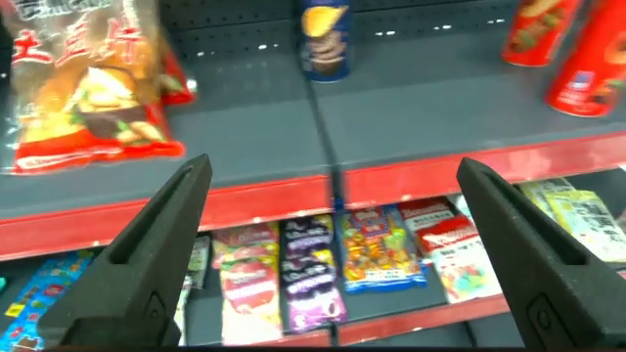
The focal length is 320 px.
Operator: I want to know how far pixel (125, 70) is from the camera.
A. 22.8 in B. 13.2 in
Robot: B. 13.2 in
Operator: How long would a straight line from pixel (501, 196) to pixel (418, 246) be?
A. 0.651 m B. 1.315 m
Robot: A. 0.651 m
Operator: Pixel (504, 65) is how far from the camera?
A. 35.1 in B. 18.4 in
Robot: B. 18.4 in
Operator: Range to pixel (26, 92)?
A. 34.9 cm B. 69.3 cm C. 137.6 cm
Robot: A. 34.9 cm
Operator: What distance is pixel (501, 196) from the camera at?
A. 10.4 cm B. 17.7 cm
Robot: A. 10.4 cm
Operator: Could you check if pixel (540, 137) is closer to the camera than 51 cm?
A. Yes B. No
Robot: A. Yes
